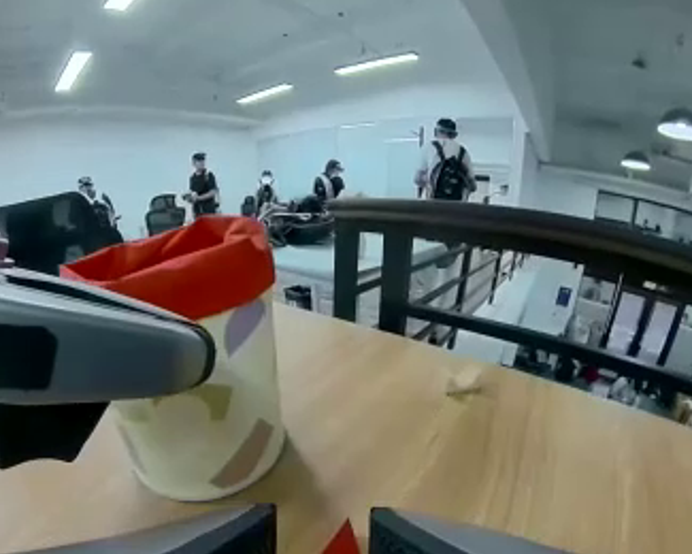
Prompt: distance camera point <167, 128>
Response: about 5011 mm

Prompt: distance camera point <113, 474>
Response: about 251 mm

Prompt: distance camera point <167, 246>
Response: about 310 mm

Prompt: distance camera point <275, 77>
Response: about 5562 mm

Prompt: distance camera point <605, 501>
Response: about 235 mm

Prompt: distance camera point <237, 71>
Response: about 5377 mm

